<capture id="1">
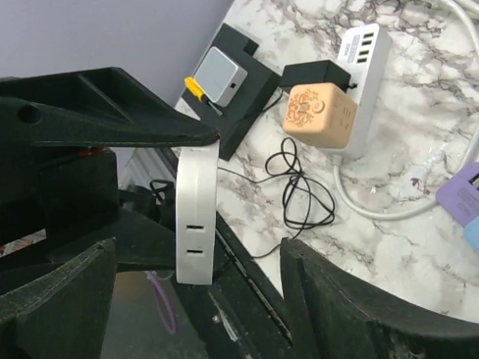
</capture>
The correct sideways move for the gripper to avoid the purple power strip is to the left.
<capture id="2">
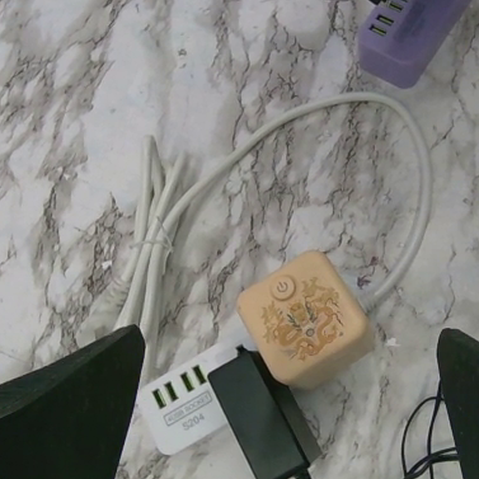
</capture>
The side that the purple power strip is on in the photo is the right.
